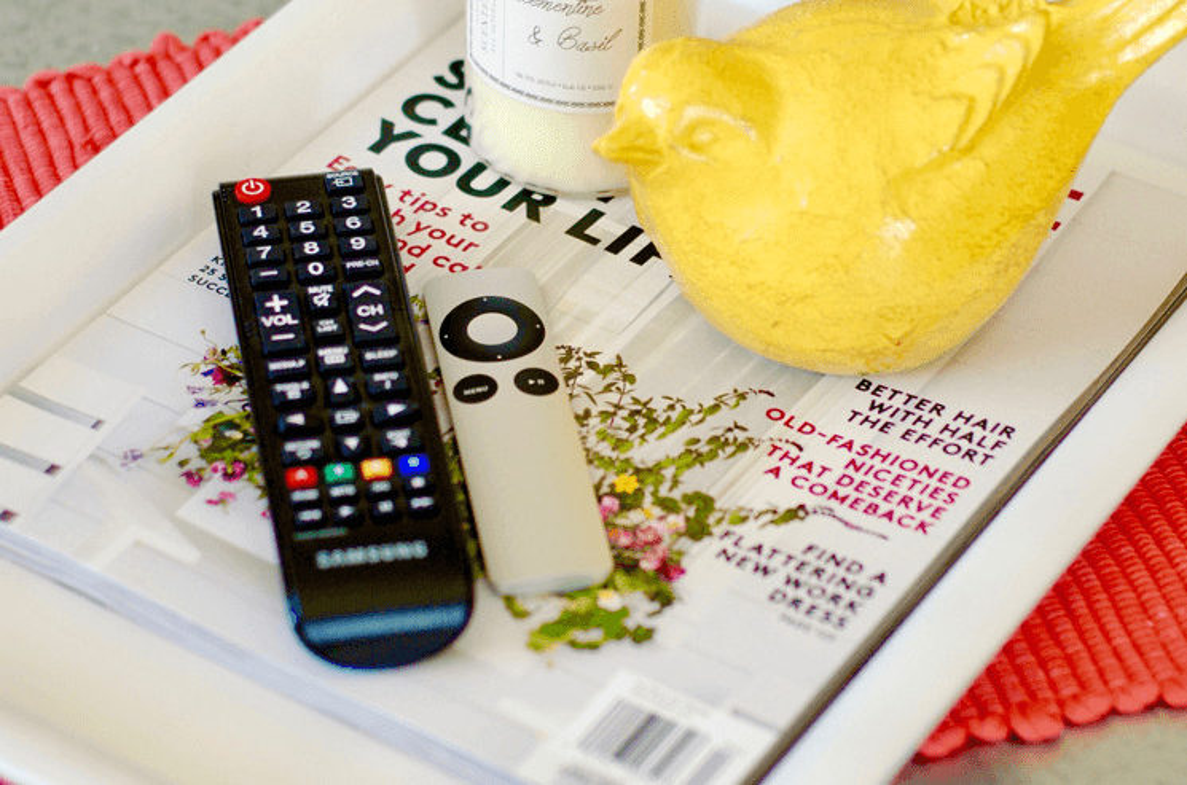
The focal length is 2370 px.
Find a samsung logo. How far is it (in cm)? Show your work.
Location: (372, 554)
Endpoints: (314, 561), (427, 548)
Size in the image = √((427 - 314)² + (561 - 548)²) = 114 px
Real size ≈ 2.9 cm
Distance = focal length · real size / size in the image = 2370 · 2.9 / 114 = 60.3 cm
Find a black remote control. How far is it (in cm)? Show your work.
Location: (343, 419)
Endpoints: (290, 180), (400, 663)
Size in the image = √((400 - 290)² + (663 - 180)²) = 495 px
Real size ≈ 13.0 cm
Distance = focal length · real size / size in the image = 2370 · 13.0 / 495 = 62.2 cm
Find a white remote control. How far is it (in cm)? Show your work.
Location: (517, 433)
Endpoints: (472, 271), (558, 589)
Size in the image = √((558 - 472)² + (589 - 271)²) = 329 px
Real size ≈ 8.9 cm
Distance = focal length · real size / size in the image = 2370 · 8.9 / 329 = 64.1 cm
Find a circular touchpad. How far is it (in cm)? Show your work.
Location: (491, 330)
Endpoints: (437, 331), (544, 330)
Size in the image = √((544 - 437)² + (331 - 330)²) = 107 px
Real size ≈ 3.0 cm
Distance = focal length · real size / size in the image = 2370 · 3.0 / 107 = 66.4 cm
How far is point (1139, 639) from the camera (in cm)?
66.0
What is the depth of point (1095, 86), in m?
0.630
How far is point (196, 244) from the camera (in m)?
0.708
